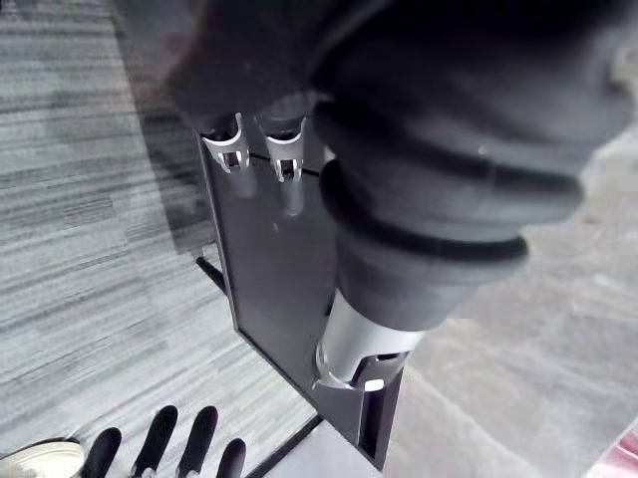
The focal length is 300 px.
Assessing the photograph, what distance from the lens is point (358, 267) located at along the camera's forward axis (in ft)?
0.34

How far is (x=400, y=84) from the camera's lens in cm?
7.3

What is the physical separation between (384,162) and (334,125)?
1.9 centimetres

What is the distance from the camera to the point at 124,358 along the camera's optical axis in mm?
717

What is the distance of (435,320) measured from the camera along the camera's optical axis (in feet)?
0.38

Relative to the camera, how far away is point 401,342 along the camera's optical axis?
126 mm

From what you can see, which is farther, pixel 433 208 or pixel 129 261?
pixel 129 261

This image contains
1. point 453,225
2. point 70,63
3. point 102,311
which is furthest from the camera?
point 102,311

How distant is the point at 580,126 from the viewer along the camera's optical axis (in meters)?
0.07

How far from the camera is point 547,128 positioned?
6.8cm

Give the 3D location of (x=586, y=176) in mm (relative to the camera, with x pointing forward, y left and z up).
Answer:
(168, -145, 41)

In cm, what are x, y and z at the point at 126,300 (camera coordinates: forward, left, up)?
(67.3, 45.3, -11.2)

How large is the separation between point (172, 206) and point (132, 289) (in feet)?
0.68

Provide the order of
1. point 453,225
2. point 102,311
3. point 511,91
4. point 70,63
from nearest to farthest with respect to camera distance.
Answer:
point 511,91
point 453,225
point 70,63
point 102,311

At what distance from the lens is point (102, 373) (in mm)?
693

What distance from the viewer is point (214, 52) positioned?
0.09 m

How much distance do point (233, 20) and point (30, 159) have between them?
0.60 m

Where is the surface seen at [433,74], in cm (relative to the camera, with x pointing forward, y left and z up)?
(6.8, -2.4, 4.0)

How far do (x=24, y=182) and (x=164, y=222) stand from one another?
23.4cm

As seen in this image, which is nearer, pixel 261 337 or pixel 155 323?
pixel 261 337

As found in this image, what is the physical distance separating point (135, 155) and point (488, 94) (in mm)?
669

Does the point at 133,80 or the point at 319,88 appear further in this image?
the point at 133,80

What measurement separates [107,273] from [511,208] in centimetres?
74.3
